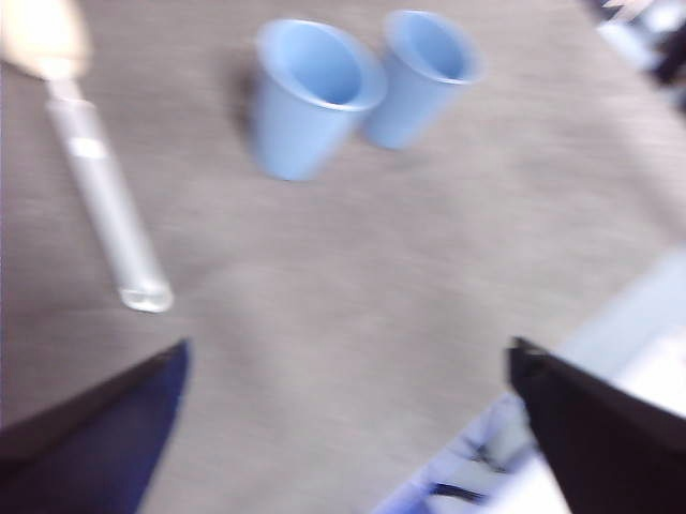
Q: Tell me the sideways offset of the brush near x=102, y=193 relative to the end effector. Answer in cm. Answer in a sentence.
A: Compared with the fingertips, the brush near x=102, y=193 sits off to the side by 17.5 centimeters left.
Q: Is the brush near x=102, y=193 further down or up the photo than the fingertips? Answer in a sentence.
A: In the photo, the brush near x=102, y=193 appears further up.
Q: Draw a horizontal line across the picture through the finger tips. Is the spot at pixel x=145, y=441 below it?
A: Yes.
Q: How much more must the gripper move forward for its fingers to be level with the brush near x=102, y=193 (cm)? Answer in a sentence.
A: In the pointing direction, the distance still to close between the jaws and the brush near x=102, y=193 is 22.3 centimeters.
